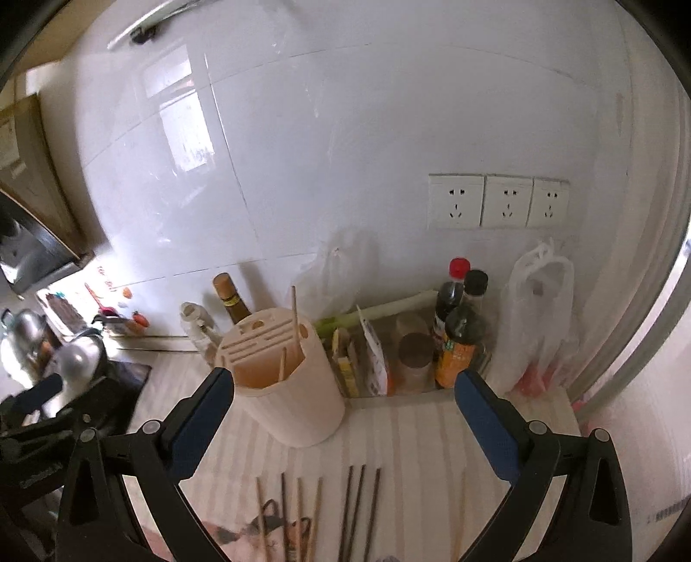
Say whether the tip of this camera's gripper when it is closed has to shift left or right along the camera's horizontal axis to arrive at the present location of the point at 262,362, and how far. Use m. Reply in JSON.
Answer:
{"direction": "left", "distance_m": 0.102}

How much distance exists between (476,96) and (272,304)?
453 millimetres

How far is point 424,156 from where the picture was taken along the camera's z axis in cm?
29.2

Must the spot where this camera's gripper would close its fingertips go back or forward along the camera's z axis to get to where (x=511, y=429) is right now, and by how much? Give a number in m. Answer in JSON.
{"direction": "back", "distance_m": 0.066}

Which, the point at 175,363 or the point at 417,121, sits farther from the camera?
the point at 175,363

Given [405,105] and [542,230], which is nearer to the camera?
[405,105]

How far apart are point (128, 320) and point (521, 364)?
854 mm

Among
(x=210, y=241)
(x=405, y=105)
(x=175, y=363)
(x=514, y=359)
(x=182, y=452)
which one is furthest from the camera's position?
(x=175, y=363)

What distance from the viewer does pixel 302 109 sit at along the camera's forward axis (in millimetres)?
261

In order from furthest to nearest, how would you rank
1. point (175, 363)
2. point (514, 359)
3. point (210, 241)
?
point (175, 363) → point (210, 241) → point (514, 359)

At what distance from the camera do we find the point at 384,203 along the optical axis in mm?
338

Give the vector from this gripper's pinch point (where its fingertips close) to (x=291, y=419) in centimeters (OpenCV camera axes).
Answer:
(-6.8, 12.3, 18.0)

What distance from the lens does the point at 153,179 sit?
1.028ft

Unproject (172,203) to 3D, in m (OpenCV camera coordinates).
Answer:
(-0.270, -0.139, 0.344)

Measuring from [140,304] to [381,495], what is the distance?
2.065 feet

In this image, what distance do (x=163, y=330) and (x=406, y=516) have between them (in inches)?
25.42

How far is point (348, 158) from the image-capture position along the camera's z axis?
0.989 feet

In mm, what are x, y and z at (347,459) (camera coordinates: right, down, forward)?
(3, 261, 367)

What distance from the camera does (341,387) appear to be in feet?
1.40

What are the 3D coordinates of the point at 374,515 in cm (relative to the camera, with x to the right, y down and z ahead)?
(4.2, 32.2, 29.3)

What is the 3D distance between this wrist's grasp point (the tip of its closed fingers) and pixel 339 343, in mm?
266

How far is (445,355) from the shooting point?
0.38 metres

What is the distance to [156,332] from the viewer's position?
566mm

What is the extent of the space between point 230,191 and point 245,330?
0.19 m

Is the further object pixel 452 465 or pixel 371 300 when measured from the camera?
pixel 371 300

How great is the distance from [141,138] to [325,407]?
481 mm

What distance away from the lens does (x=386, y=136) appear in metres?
0.28
